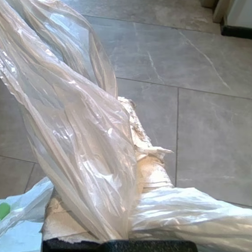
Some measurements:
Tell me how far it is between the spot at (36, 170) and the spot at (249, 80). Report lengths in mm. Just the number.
850

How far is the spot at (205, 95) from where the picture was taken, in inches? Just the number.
42.5

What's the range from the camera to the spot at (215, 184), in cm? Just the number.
86.8

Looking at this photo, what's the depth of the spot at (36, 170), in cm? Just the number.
80.5

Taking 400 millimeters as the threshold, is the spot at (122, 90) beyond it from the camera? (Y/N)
Y

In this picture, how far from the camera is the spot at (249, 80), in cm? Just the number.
115.7

